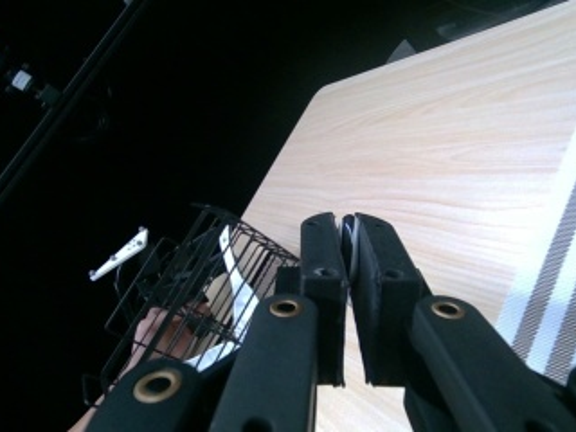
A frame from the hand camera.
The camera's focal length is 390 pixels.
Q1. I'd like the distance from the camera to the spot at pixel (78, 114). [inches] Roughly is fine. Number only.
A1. 41

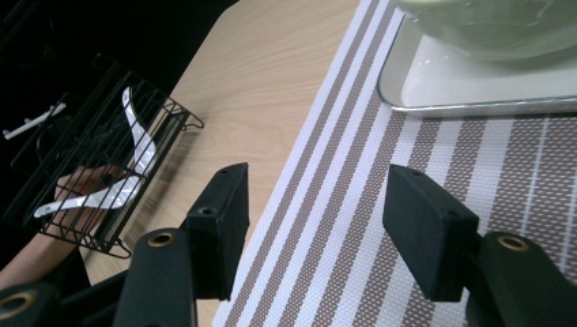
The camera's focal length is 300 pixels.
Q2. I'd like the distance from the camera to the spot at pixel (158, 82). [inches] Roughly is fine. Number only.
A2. 47

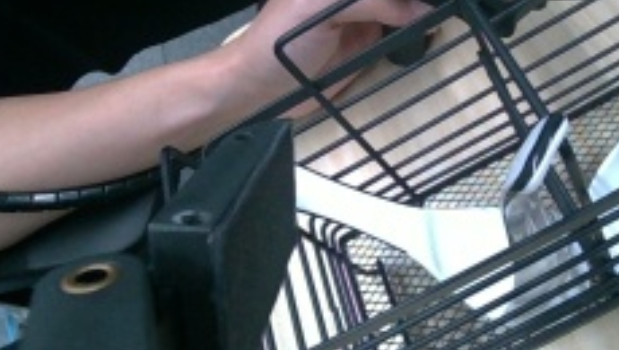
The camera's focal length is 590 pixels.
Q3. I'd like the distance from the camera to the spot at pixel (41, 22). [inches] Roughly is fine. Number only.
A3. 49

